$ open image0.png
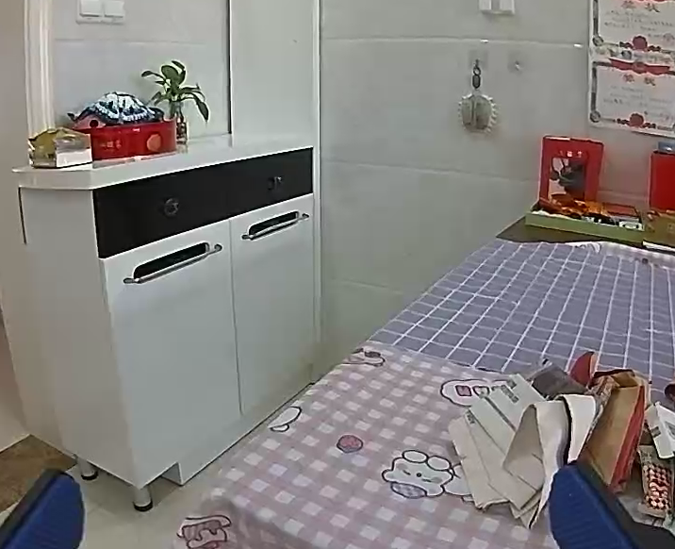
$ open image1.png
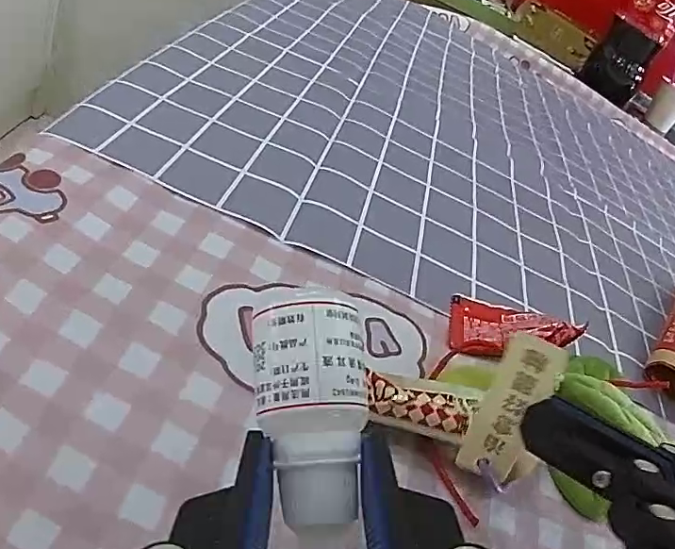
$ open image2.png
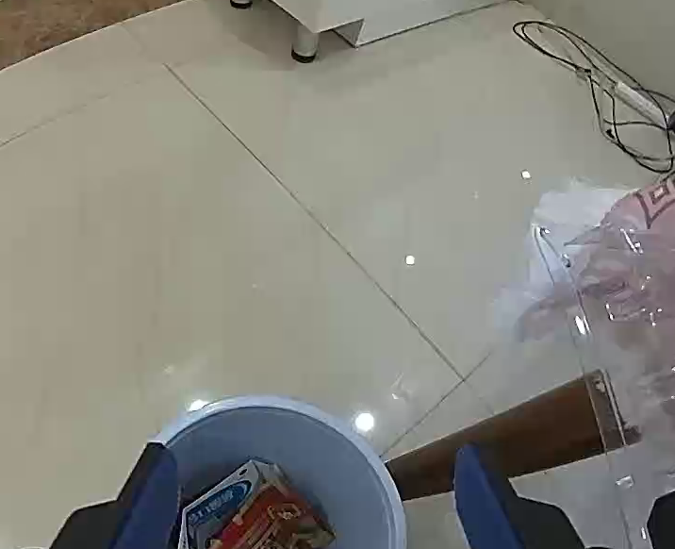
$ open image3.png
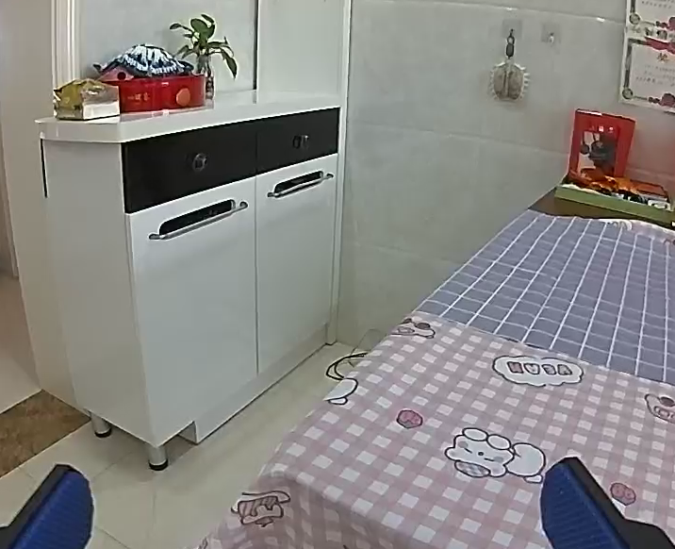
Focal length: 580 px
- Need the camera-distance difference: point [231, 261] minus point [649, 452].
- I'd say 1.03 metres.
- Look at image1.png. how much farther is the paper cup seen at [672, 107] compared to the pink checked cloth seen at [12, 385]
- by 0.73 metres
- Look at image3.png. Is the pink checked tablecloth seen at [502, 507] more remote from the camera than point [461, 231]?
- No.
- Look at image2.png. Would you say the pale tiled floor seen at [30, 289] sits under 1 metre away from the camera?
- Yes.
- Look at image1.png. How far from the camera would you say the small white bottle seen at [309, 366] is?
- Its depth is about 0.12 metres.
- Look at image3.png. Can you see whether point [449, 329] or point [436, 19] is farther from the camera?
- Probably point [436, 19].
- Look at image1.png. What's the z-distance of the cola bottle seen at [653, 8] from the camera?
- Looks like 0.78 metres.
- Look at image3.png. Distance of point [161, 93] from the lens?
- It's about 1.22 metres away.
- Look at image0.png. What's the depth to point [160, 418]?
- Maybe 1.37 metres.
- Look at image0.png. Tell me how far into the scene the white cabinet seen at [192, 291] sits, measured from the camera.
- Maybe 1.40 metres.
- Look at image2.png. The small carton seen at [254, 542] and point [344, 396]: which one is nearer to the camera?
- It's the small carton seen at [254, 542].
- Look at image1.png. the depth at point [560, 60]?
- 0.90 metres, roughly.
